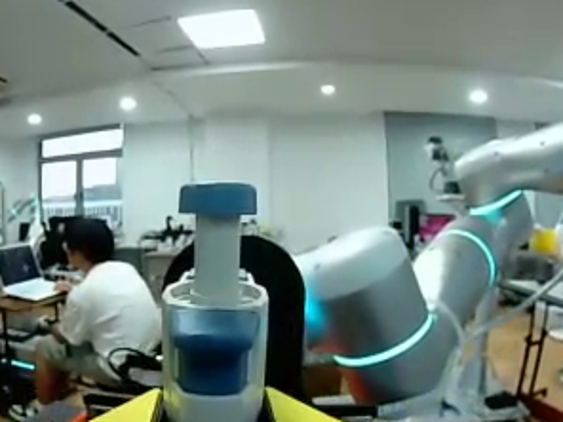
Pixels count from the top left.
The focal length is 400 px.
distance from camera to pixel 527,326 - 3.7 meters
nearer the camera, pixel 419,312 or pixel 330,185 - Pixel 419,312
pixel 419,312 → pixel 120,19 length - 3.1 meters
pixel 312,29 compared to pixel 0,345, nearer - Pixel 0,345
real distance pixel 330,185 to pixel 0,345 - 4.3 meters
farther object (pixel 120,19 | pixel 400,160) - Pixel 400,160
